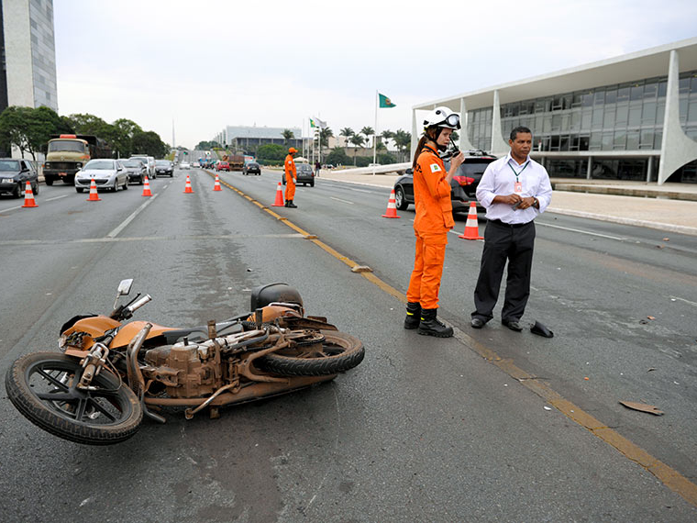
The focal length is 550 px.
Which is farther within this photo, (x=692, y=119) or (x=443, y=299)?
(x=692, y=119)

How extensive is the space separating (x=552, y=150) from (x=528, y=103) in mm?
7616

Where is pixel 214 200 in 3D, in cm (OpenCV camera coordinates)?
(-536, -243, 2200)

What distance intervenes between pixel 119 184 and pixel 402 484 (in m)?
27.6

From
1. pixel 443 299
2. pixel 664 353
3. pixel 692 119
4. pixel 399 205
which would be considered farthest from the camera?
pixel 692 119

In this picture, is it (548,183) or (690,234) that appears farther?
(690,234)

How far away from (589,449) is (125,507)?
252cm

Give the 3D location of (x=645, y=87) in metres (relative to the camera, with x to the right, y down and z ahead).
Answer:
(25.35, -14.85, 47.36)

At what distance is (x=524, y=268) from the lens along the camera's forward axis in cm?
548

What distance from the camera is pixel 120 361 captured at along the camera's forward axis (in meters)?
3.30

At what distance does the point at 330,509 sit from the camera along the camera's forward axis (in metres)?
2.60

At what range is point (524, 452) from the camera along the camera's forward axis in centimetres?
314

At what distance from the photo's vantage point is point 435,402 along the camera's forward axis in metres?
3.79

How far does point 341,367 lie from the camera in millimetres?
3537

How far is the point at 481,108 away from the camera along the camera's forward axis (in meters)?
70.7

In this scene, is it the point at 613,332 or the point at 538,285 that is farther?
the point at 538,285

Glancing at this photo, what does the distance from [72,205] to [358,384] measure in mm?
18094

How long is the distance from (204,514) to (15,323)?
12.8 ft

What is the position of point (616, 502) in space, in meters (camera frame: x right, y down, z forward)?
(1.31, 1.18, 2.70)

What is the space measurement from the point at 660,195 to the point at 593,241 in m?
22.0

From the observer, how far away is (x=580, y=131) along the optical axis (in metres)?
53.9

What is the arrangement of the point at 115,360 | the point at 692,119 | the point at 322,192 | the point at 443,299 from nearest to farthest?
the point at 115,360 < the point at 443,299 < the point at 322,192 < the point at 692,119

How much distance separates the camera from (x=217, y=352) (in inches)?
130
